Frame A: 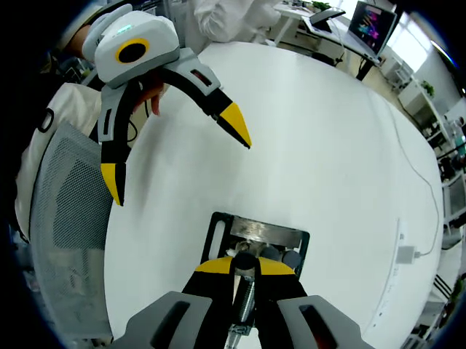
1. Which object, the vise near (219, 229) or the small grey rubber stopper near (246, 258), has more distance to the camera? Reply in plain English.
Of the vise near (219, 229) and the small grey rubber stopper near (246, 258), the one with the larger depth is the vise.
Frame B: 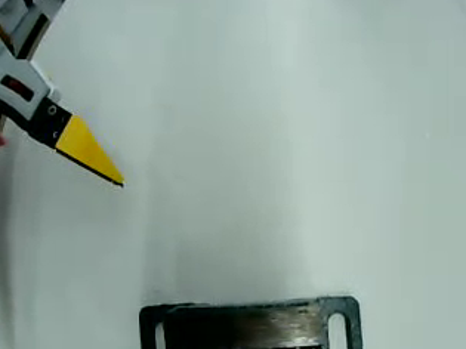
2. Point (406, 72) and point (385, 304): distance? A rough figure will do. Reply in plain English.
The distance from point (406, 72) to point (385, 304) is 200 mm.
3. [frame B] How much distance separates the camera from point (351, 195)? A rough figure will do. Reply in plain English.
The distance from the camera to point (351, 195) comes out to 200 mm.
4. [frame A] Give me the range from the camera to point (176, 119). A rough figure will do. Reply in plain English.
In camera coordinates, point (176, 119) has a depth of 244 mm.
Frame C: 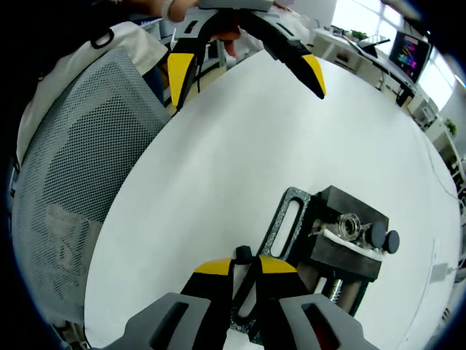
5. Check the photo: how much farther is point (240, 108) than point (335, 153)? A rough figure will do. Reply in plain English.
Taking point (335, 153) as the reference, point (240, 108) is farther away by 30 mm.
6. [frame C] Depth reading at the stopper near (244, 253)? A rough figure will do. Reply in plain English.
Seen from the camera, the stopper near (244, 253) lies at a depth of 124 mm.
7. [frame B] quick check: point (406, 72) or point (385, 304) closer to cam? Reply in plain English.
Depth-wise, of point (406, 72) and point (385, 304), the nearer is point (385, 304).
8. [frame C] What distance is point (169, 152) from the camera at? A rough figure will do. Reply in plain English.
Point (169, 152) has a depth from the camera of 176 mm.
